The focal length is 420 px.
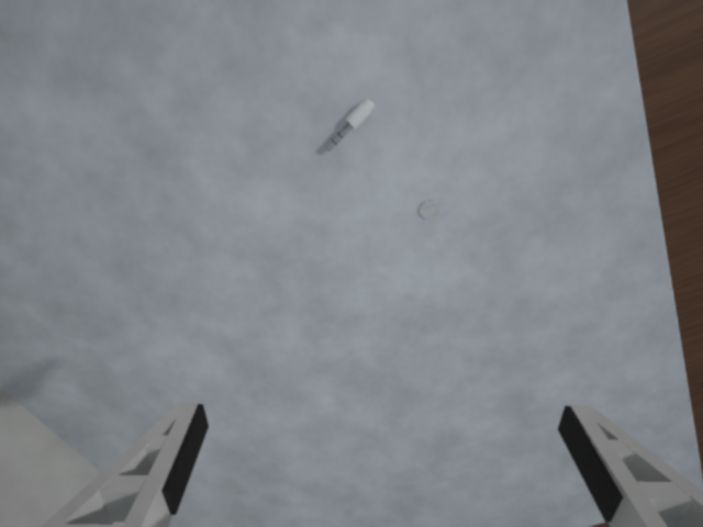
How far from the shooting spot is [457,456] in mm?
559

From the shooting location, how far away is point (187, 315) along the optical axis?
0.45 metres

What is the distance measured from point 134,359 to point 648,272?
1.842 ft

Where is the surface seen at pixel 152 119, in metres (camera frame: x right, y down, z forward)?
(-0.171, -0.123, 0.351)

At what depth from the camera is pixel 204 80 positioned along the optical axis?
1.109 ft

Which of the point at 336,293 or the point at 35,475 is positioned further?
the point at 35,475

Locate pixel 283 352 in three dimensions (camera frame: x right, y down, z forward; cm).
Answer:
(-7.8, 10.2, 47.2)

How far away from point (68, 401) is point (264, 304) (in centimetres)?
29.1

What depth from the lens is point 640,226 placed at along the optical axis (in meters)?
0.41

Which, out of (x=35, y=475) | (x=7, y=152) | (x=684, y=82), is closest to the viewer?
(x=7, y=152)

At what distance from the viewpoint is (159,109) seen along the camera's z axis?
34.7cm

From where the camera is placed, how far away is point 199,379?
0.49m

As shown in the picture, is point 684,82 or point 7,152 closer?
point 7,152

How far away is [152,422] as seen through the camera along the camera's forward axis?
0.52 meters

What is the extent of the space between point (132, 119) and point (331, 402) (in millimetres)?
371

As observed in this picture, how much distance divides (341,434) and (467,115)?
405 millimetres

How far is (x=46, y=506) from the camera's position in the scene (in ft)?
1.59
